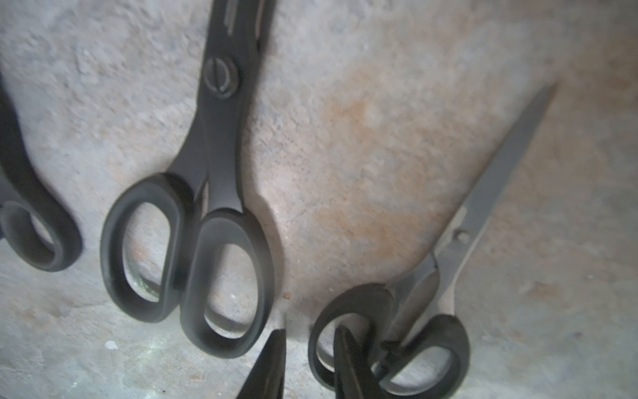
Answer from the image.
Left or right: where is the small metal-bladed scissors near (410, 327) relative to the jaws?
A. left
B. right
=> B
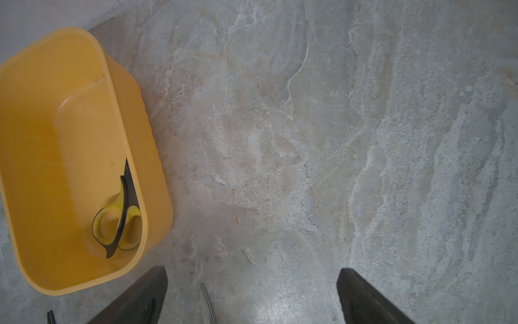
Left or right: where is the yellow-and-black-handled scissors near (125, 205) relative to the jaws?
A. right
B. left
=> B
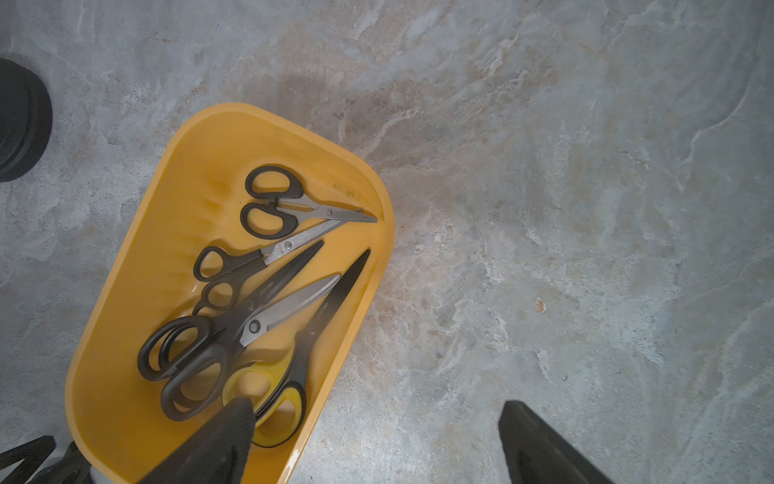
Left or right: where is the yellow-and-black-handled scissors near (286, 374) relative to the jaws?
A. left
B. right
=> A
